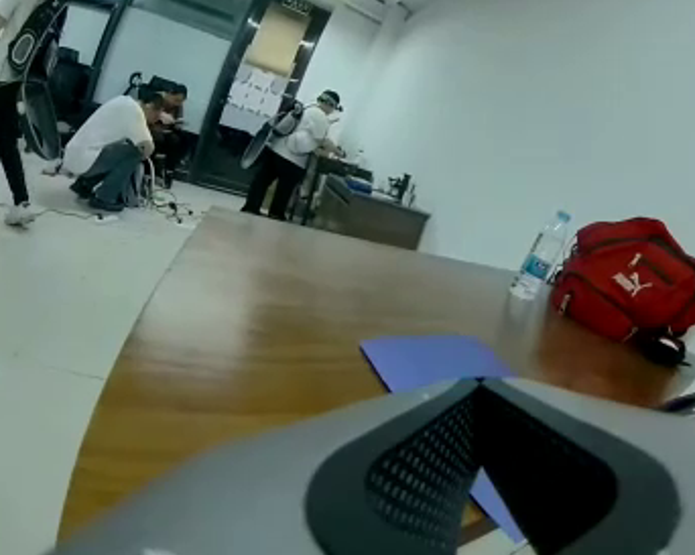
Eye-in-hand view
1. How far off is the closed blue notebook from whoever took this picture?
About 0.29 m
2. Are the camera and the spot at pixel x=486, y=263 less than 0.78 m apart? Answer yes or no.
No
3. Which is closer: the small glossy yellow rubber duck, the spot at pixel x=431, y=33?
Not in frame
4. The spot at pixel x=320, y=204 — depth?
About 2.22 m
